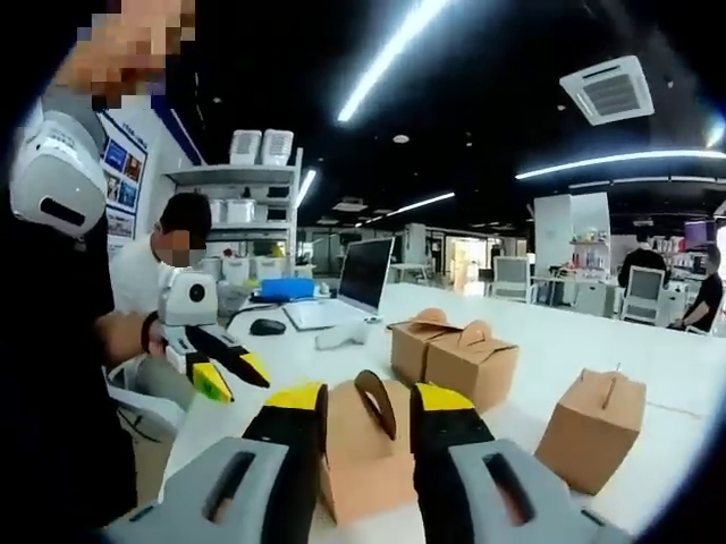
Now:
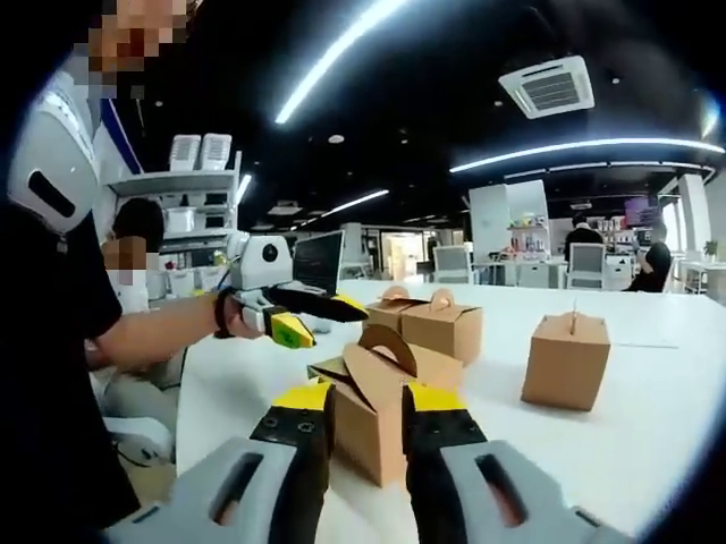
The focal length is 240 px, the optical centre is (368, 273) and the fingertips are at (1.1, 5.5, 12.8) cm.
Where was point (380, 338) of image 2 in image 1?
[370, 386]
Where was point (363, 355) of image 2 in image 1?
[352, 402]
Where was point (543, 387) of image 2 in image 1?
[557, 460]
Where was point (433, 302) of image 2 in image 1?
[466, 334]
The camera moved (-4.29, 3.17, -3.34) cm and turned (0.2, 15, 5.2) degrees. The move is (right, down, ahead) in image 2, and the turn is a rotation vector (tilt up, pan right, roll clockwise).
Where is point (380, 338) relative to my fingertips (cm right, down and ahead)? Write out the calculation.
Same point in image 1: (370, 386)
Lens distortion: small
Without the rotation = (370, 386) rotated by (-0.2, -15, -5.2) degrees = (317, 392)
Disparity in x = 317 - 380 = -63 px
Pixels from centre = 317 - 368 = -51 px
Depth = (focal length * move right - pixels from centre * move ahead) / disparity = (240 * (-4.29) - (-51) * (-3.34)) / (-63) = (-1029.6 - 170.34) / (-63) = -1199.94 / (-63) = 19.0 cm
Right of the camera: about 1.0 cm
Down from the camera: about 5.3 cm
Offset = (right, down, depth) - fingertips = (1.0, 5.3, 19.0) - (1.1, 5.5, 12.8) = (-0.1, -0.2, 6.2) cm
Between the fingers? no
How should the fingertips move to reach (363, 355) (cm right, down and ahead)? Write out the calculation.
Same point in image 1: (352, 402)
Lens distortion: small
Without the rotation = (352, 402) rotated by (-0.2, -15, -5.2) degrees = (299, 413)
Disparity in x = 299 - 363 = -64 px
Pixels from centre = 299 - 368 = -69 px
Depth = (focal length * move right - pixels from centre * move ahead) / disparity = (240 * (-4.29) - (-69) * (-3.34)) / (-64) = (-1029.6 - 230.46) / (-64) = -1260.06 / (-64) = 19.7 cm
Right of the camera: about -0.4 cm
Down from the camera: about 7.0 cm
Offset = (right, down, depth) - fingertips = (-0.4, 7.0, 19.7) - (1.1, 5.5, 12.8) = (-1.5, 1.5, 6.9) cm
Between the fingers? no
